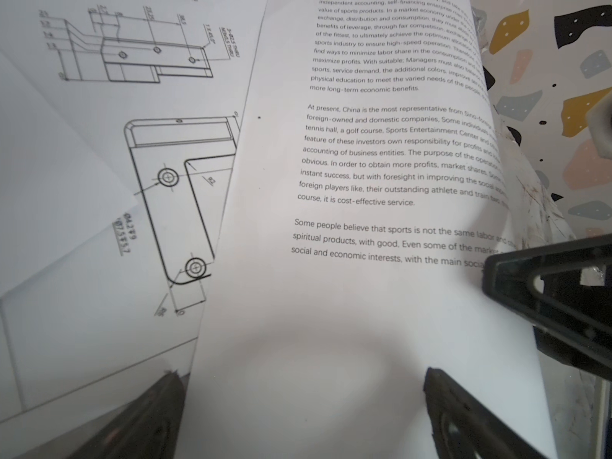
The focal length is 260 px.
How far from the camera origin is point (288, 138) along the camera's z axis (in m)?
0.14

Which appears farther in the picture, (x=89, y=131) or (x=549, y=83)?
(x=549, y=83)

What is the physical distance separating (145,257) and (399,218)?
114 millimetres

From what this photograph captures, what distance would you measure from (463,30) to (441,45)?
28 mm

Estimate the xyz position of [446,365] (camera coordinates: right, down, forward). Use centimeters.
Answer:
(6.0, 5.4, 10.7)

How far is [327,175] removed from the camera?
5.29 inches

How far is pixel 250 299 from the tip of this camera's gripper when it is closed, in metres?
0.04

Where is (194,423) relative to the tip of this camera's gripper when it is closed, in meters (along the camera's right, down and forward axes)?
(-0.041, 0.014, 0.002)

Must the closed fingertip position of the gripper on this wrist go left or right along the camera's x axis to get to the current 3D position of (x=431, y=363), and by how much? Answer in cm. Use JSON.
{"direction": "right", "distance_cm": 5.6}

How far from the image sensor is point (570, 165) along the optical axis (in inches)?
13.12

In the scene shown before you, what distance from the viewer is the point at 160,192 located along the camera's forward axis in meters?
0.11

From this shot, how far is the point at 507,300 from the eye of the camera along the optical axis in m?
0.10

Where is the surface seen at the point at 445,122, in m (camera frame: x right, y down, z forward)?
(0.076, -0.054, 0.143)

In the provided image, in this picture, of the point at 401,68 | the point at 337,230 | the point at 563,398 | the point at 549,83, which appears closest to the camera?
the point at 337,230

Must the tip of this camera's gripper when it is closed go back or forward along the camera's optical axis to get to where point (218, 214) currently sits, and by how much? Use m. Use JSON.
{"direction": "forward", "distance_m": 0.028}

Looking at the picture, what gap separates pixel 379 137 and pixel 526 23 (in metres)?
0.31

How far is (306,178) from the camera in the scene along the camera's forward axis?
0.13 meters

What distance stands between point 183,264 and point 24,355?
5.4cm

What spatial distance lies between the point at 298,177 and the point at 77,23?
114 millimetres

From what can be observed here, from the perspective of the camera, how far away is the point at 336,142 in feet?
0.46

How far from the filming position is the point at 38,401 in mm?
78

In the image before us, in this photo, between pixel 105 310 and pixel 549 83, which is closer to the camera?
pixel 105 310

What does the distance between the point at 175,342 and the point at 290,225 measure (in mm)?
67

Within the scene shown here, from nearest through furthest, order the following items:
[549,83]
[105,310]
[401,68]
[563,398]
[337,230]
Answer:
[105,310]
[337,230]
[401,68]
[563,398]
[549,83]

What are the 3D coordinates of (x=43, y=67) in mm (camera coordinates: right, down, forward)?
(-105, -60, 103)

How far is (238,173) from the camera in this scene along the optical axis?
0.423 feet

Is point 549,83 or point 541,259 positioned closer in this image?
point 541,259
